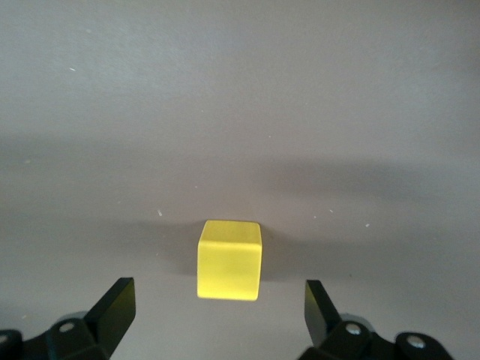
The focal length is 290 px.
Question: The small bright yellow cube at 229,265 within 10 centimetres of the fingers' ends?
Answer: Yep.

